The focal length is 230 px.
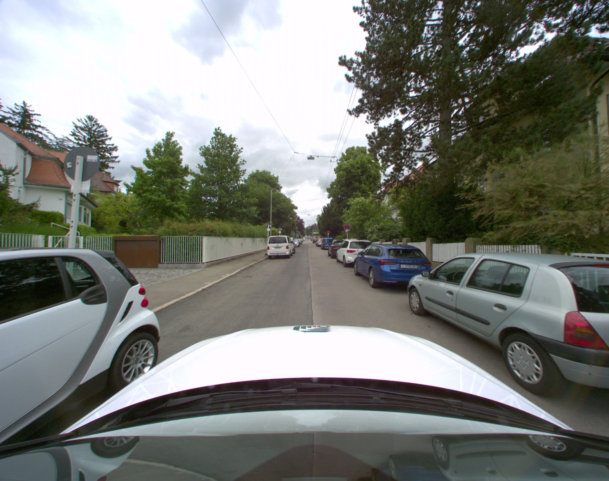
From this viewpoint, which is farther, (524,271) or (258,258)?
(258,258)

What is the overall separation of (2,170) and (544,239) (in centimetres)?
2519

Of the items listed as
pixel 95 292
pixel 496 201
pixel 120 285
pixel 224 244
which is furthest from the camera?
pixel 224 244

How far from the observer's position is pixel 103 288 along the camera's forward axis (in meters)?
2.22

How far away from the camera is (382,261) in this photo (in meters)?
7.11

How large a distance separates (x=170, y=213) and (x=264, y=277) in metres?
11.0

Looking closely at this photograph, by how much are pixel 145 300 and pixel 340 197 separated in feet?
135

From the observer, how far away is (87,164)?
12.6 feet

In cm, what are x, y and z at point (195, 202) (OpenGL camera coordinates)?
(-1244, 399, -2495)

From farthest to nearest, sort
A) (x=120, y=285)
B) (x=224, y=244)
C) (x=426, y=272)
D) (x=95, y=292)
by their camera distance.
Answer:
(x=224, y=244) → (x=426, y=272) → (x=120, y=285) → (x=95, y=292)

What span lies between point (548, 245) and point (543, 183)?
153 centimetres

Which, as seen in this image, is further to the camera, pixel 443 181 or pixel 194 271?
pixel 194 271

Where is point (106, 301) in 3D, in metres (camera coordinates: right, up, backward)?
(-1.96, -0.59, -2.20)

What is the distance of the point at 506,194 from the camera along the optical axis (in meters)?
7.16

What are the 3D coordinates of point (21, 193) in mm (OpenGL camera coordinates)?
(-21544, 3345, -17090)

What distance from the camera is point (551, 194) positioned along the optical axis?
224 inches

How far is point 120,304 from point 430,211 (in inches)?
435

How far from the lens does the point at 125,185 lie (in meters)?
15.7

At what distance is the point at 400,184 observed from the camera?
14.2 metres

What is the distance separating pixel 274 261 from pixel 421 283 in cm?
1290

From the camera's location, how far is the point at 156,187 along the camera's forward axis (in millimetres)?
14627

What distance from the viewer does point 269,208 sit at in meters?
37.4

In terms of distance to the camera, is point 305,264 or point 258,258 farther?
point 258,258
